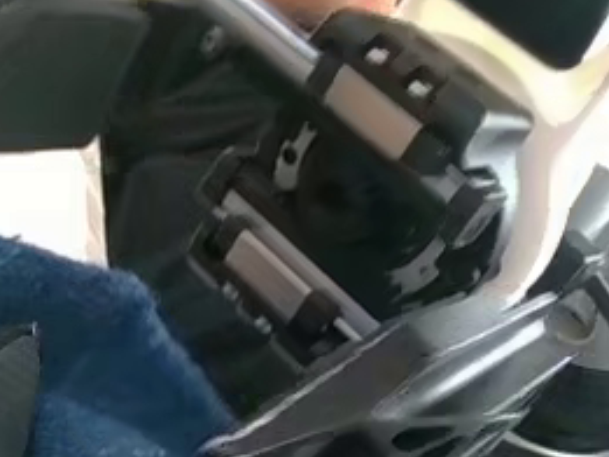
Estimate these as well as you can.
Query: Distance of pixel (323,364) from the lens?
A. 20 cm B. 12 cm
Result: B. 12 cm
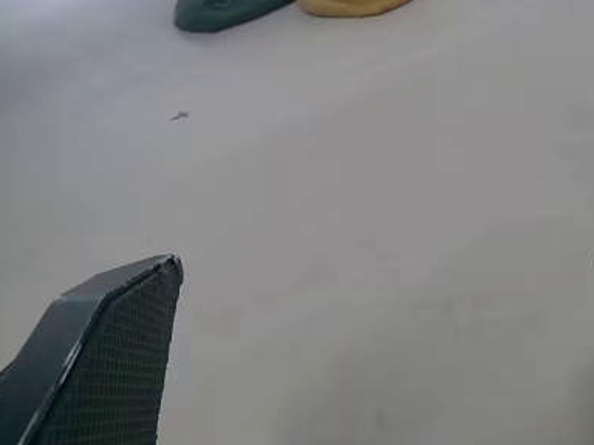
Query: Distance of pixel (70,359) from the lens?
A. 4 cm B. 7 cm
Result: B. 7 cm
